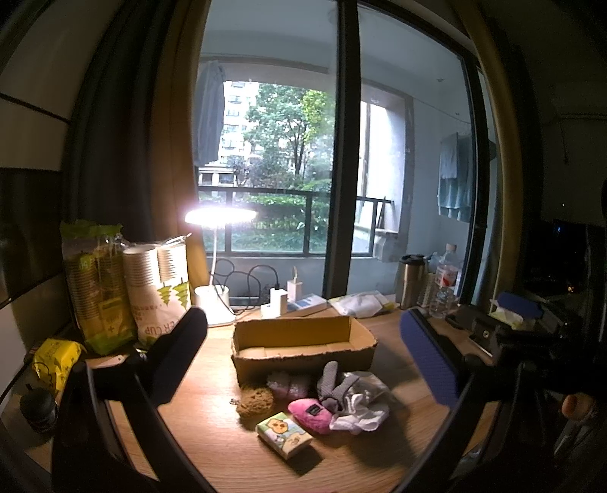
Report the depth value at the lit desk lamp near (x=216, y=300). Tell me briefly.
That's 553 mm.

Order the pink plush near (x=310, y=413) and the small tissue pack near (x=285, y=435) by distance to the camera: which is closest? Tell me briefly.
The small tissue pack.

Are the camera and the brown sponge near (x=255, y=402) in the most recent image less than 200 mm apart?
No

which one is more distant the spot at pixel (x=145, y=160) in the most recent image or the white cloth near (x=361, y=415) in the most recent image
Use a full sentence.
The spot at pixel (x=145, y=160) in the most recent image is the farther one.

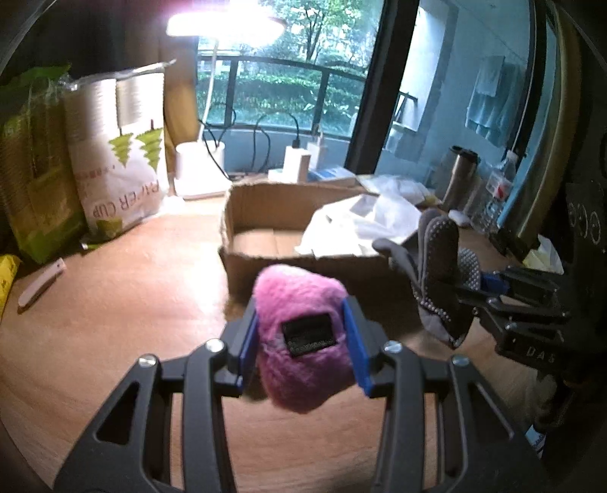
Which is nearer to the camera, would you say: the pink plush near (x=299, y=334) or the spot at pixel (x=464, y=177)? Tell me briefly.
Pretty sure it's the pink plush near (x=299, y=334).

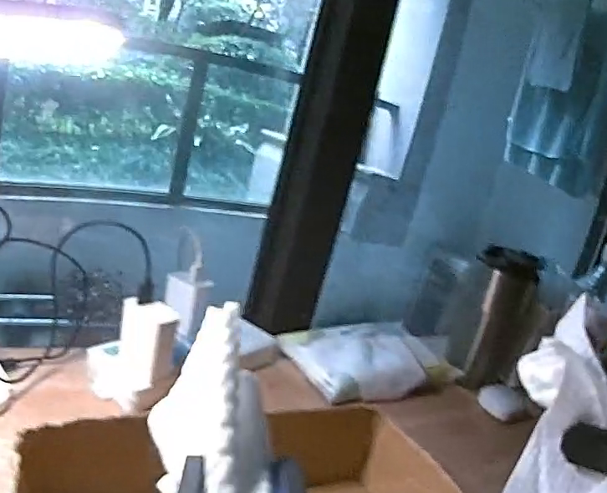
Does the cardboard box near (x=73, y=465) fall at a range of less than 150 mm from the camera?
No

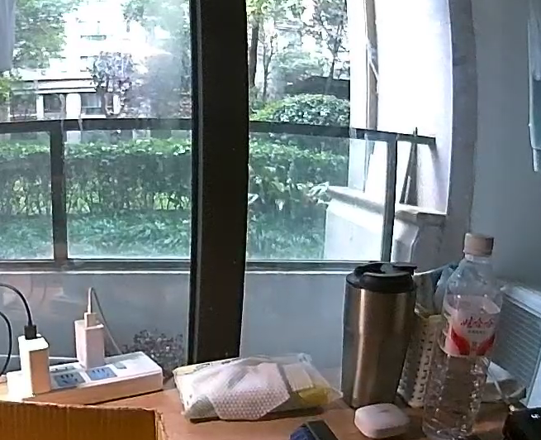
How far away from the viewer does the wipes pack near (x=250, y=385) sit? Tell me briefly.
Approximately 568 mm.

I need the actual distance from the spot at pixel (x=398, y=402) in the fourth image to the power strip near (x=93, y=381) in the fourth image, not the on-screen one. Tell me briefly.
Close to 382 mm.

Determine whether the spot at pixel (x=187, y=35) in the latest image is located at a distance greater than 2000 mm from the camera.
No

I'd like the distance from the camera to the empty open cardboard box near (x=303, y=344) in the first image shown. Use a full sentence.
The camera is 478 mm from the empty open cardboard box near (x=303, y=344) in the first image shown.

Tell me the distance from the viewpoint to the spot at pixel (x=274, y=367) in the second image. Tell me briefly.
That's 89 mm.

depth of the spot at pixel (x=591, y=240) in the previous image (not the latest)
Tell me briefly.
About 1098 mm from the camera.

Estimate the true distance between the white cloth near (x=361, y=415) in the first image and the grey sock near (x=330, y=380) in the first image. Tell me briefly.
Best guess: 81 mm.

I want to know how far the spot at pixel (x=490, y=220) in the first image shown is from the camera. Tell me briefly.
I'd estimate 963 mm.

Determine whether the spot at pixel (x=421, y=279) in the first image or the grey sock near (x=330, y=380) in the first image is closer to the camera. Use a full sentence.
I'd say the grey sock near (x=330, y=380) in the first image.

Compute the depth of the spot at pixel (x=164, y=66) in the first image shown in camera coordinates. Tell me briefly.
Looks like 366 mm.

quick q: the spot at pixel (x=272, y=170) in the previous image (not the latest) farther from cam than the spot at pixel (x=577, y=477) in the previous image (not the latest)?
Yes

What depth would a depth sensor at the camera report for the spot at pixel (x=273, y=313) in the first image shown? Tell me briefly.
Roughly 586 mm from the viewpoint.

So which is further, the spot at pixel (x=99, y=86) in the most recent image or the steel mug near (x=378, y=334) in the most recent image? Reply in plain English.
The spot at pixel (x=99, y=86) in the most recent image, I'd say.

